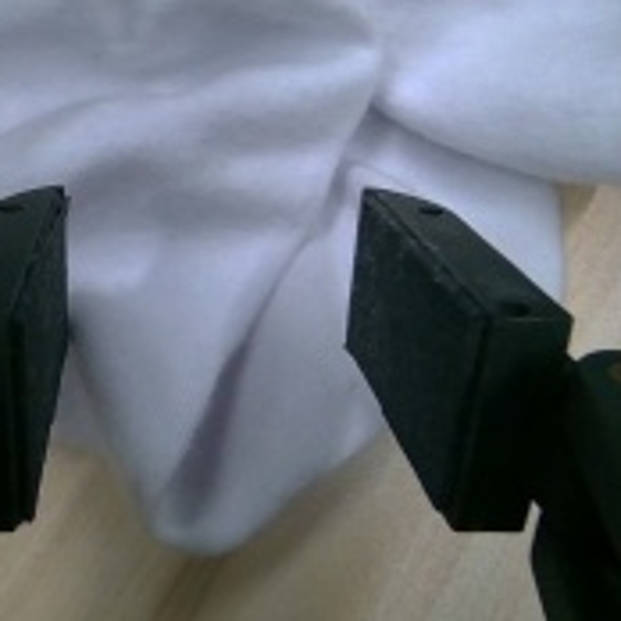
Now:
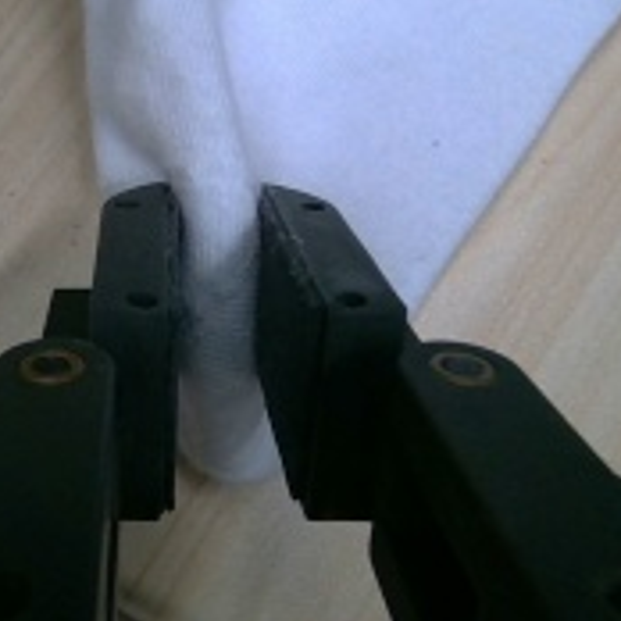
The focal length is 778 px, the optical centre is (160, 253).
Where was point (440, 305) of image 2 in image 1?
hidden
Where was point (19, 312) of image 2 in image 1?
out of view
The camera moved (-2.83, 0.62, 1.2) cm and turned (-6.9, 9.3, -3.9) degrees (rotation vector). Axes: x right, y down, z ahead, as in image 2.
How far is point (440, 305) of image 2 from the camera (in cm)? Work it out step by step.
Match in image 1: hidden, so can't triangulate
Depth by eye ≈ 11.7 cm
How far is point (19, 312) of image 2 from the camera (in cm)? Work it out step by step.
Match in image 1: out of view, so can't triangulate
Depth by eye ≈ 11.2 cm
